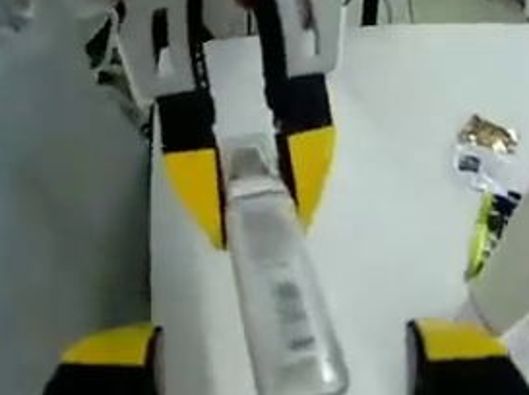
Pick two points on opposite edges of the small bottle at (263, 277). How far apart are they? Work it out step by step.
Actual span ≈ 2.6 cm
Opposite edges: (236, 283), (312, 267)
Span in pixels = √((312 − 236)² + (283 − 267)²) = 78 px
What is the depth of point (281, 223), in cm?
14.6
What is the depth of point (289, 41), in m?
0.15
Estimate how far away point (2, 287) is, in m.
0.18
